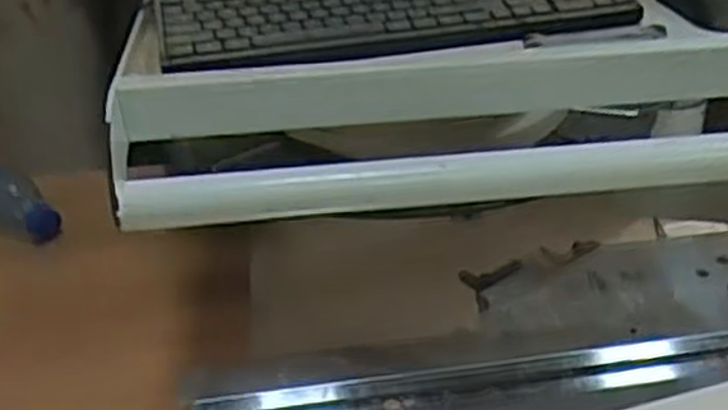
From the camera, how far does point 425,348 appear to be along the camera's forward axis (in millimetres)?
784

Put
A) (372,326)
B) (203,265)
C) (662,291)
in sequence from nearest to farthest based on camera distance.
(662,291) → (203,265) → (372,326)

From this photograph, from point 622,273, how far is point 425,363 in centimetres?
24.0

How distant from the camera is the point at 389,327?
8.116ft

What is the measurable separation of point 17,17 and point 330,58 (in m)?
1.83

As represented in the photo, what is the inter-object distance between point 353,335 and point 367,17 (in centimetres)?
177.0

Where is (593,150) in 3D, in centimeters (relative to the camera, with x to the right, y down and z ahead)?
(18.3, -4.4, 70.5)

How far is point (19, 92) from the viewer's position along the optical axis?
2403mm

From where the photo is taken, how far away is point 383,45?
77.7cm

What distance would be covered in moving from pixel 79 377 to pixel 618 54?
0.64 metres

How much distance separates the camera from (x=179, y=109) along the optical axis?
74.1 cm

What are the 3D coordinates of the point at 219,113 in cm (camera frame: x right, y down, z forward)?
(-12.0, -7.6, 76.3)

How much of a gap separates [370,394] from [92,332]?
0.38 metres

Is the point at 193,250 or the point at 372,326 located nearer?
the point at 193,250

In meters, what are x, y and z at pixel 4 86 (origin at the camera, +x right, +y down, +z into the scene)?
(-0.932, -0.306, 2.408)

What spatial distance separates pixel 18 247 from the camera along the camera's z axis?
3.727ft

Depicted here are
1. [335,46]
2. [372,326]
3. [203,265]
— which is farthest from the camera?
[372,326]

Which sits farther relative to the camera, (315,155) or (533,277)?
(315,155)

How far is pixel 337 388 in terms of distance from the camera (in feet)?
2.50

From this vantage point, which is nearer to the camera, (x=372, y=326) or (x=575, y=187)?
(x=575, y=187)

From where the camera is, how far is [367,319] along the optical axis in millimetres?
2483

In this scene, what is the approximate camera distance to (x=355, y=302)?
248.3 centimetres

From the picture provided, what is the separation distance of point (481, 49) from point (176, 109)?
26.7 centimetres
